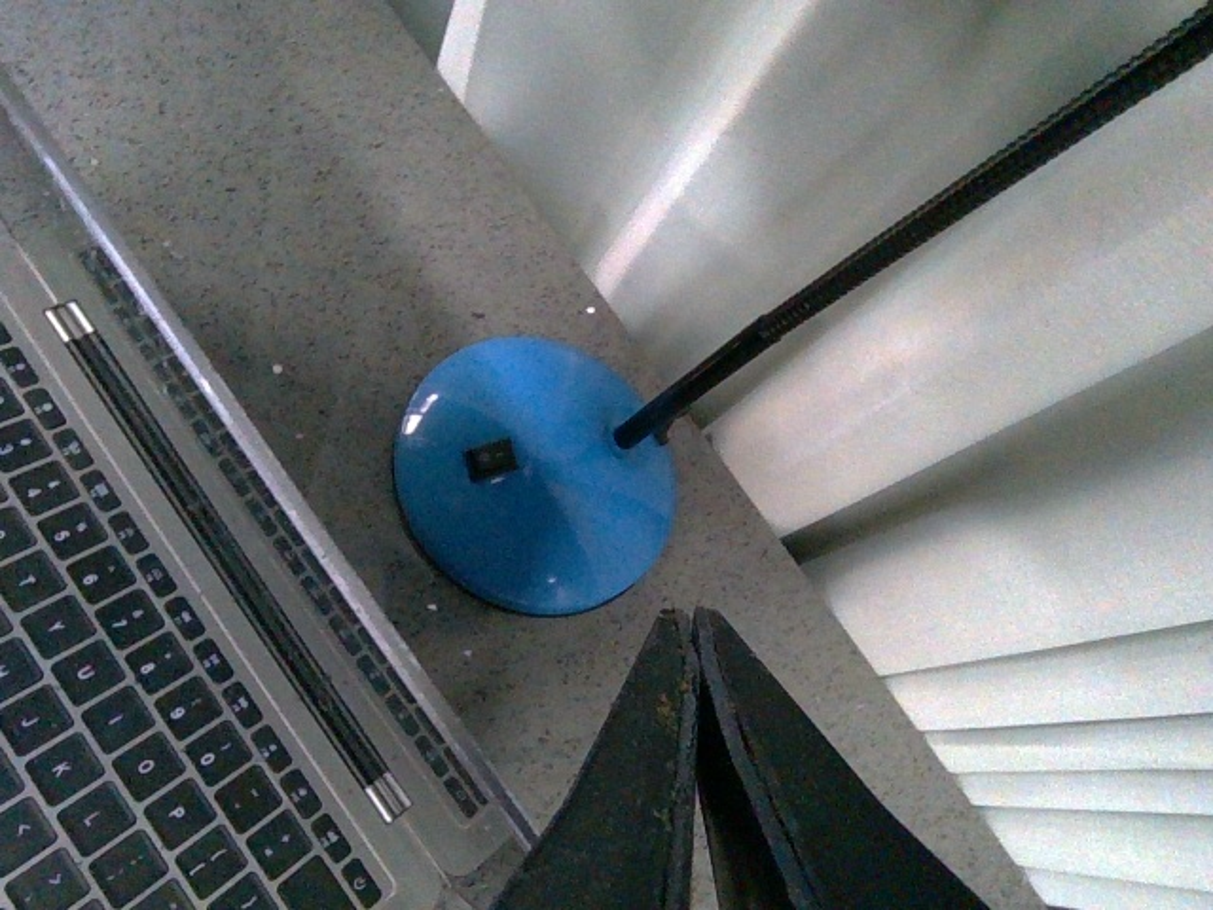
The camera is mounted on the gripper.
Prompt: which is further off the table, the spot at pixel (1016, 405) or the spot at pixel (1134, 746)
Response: the spot at pixel (1016, 405)

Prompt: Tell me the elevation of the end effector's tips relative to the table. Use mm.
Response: 233 millimetres

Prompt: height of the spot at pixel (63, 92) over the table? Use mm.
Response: 0 millimetres

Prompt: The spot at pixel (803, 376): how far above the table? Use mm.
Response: 77 millimetres

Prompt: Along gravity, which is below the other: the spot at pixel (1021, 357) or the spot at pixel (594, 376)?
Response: the spot at pixel (594, 376)

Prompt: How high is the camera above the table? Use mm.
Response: 320 millimetres

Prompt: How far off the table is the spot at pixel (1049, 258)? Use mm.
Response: 206 millimetres

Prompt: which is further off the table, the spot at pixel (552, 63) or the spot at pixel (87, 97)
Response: the spot at pixel (552, 63)

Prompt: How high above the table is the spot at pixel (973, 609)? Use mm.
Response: 86 millimetres

